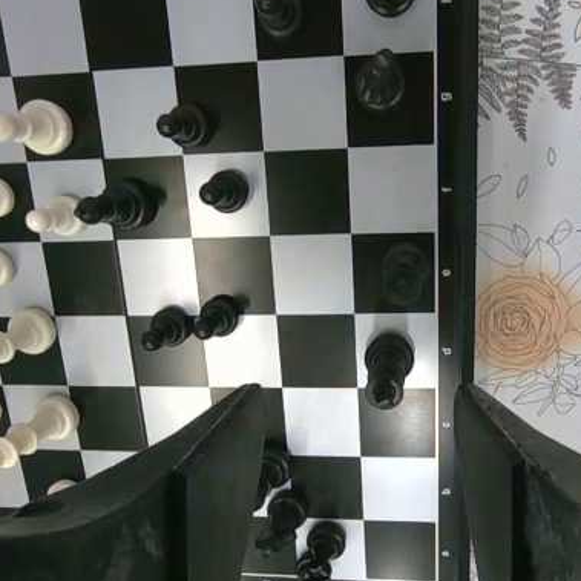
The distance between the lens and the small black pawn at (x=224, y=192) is 8.7 inches.
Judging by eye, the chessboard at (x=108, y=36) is 8.6 inches from the camera.
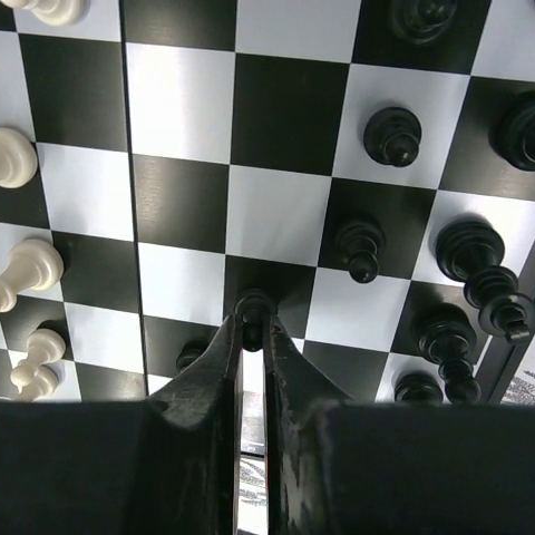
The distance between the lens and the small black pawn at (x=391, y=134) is 4.3 inches.
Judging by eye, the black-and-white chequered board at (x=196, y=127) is 5.2 inches from the camera.
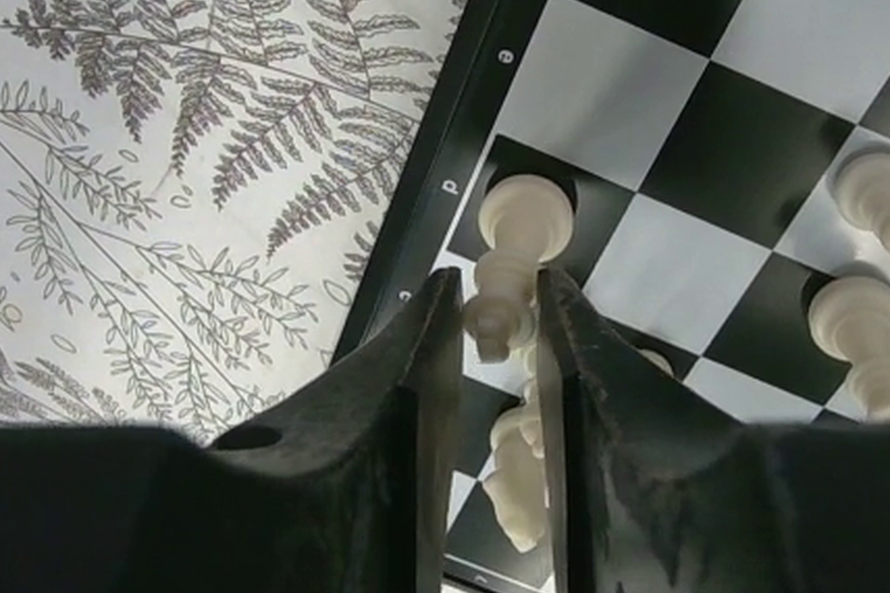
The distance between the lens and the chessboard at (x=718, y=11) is 5.9 inches.
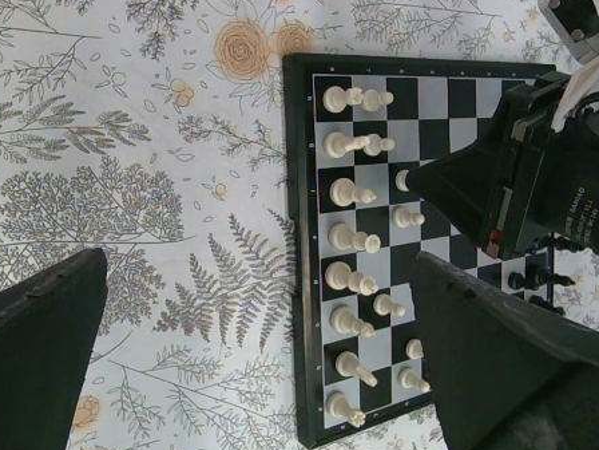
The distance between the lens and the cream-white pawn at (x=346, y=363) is 14.9 inches.
